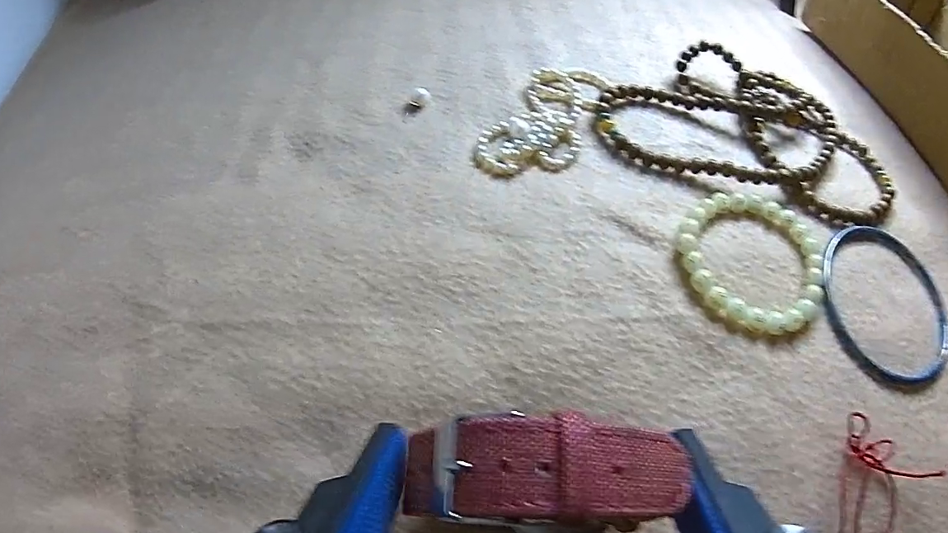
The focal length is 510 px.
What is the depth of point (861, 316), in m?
0.16
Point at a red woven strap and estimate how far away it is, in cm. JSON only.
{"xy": [565, 469], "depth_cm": 8.4}
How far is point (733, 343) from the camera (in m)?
0.15
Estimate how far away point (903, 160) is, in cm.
21.3
